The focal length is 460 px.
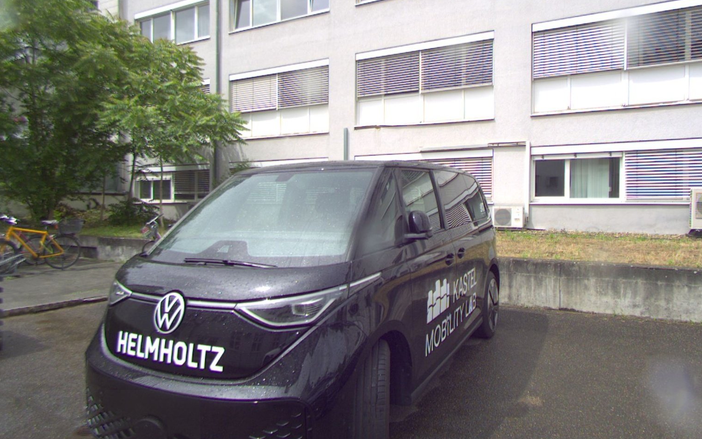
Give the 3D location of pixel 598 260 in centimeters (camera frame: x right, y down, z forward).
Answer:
(348, 55, 634)

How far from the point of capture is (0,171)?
13552 millimetres

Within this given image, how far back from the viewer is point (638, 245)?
7906 millimetres

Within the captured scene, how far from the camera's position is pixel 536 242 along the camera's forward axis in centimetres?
868

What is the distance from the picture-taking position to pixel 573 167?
1156 cm

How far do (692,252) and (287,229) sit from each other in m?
6.30

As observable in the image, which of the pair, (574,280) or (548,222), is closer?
(574,280)

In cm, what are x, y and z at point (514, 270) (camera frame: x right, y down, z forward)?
(243, 73, 675)

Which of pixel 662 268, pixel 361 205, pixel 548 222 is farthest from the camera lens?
pixel 548 222

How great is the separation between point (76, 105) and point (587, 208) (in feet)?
43.7

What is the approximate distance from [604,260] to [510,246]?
6.06 feet

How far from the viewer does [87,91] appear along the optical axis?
13.0m

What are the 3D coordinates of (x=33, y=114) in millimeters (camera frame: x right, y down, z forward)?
(-9072, -2903, 13566)

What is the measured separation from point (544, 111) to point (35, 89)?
1497 centimetres

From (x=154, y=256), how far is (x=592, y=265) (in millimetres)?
5573

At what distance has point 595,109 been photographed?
429 inches

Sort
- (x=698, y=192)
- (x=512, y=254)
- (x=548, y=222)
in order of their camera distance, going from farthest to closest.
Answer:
(x=548, y=222) > (x=698, y=192) > (x=512, y=254)

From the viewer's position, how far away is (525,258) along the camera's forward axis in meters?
6.67

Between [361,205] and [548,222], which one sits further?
[548,222]

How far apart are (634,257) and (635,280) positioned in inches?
26.1

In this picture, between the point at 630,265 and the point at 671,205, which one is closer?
the point at 630,265

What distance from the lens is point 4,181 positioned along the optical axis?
1386cm

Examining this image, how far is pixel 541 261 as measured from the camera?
654 cm
